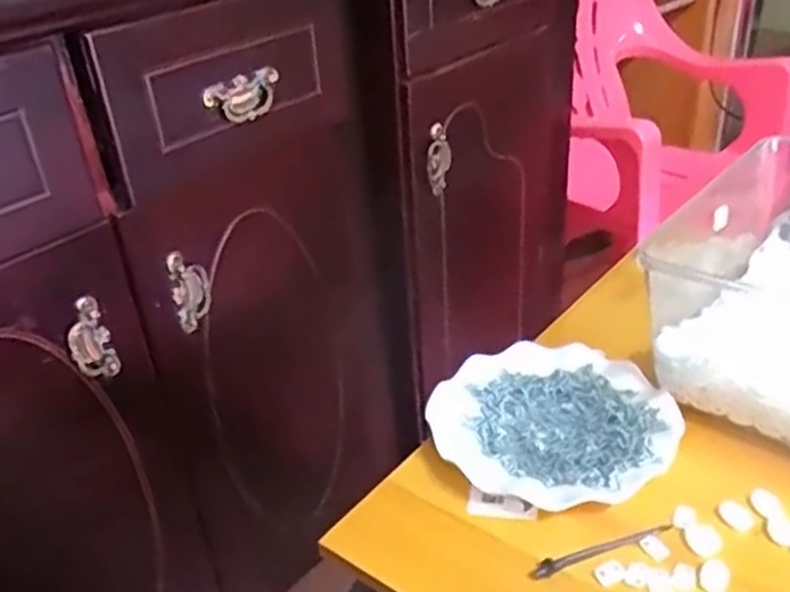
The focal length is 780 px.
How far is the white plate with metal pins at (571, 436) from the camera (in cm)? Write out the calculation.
Edges: (426, 422), (685, 422)
Physical span parallel to the image plane ≈ 20.6 cm
Apparent span = 685 - 426 = 259 px
Depth = focal length × physical span / apparent span = 780 × 20.6 / 259 = 62.0 cm
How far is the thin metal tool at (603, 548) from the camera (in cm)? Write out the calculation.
Edges: (531, 578), (671, 524)
Physical span parallel to the image plane ≈ 10.1 cm
Apparent span = √((671 - 531)² + (578 - 524)²) = 150 px
Depth = focal length × physical span / apparent span = 780 × 10.1 / 150 = 52.5 cm
